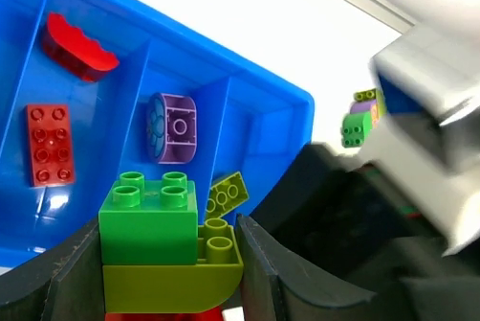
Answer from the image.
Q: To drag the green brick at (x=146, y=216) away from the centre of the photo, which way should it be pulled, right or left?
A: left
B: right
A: A: left
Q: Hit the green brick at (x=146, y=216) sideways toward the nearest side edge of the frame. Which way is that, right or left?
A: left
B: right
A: A: left
